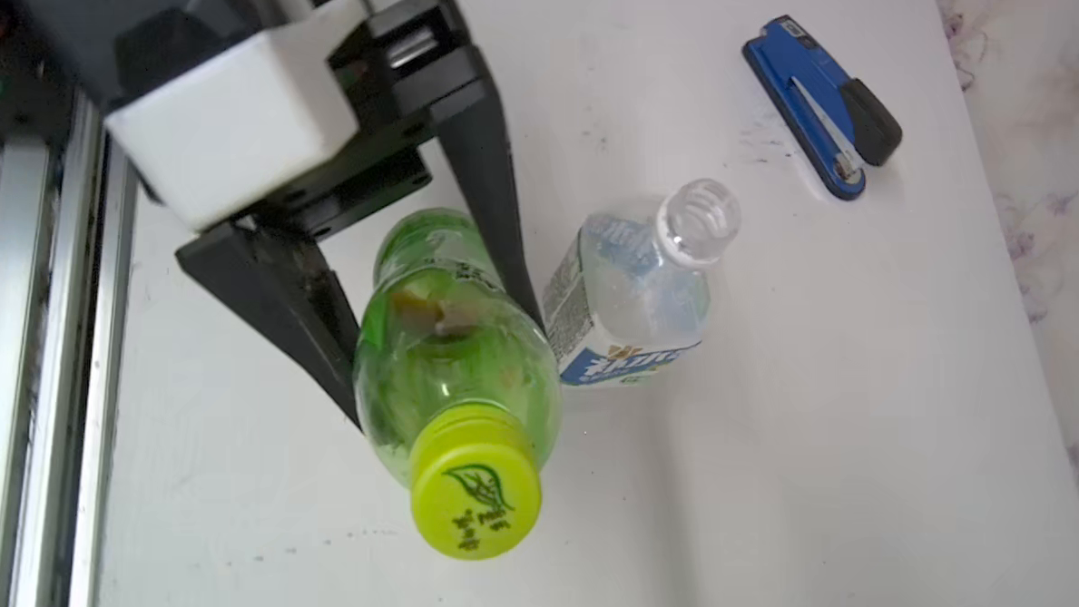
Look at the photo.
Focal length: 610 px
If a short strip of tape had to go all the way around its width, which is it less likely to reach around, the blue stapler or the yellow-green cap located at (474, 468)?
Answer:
the blue stapler
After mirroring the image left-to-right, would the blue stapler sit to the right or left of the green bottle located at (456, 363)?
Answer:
left
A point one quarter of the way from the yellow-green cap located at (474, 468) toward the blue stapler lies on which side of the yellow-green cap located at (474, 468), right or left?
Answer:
right
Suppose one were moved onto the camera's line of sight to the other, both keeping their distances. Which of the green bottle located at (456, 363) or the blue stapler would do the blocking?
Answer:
the green bottle
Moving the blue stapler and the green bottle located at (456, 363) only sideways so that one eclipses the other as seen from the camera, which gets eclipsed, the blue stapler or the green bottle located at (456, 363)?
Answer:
the blue stapler
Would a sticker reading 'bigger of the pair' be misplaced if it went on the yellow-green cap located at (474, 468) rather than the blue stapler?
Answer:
yes
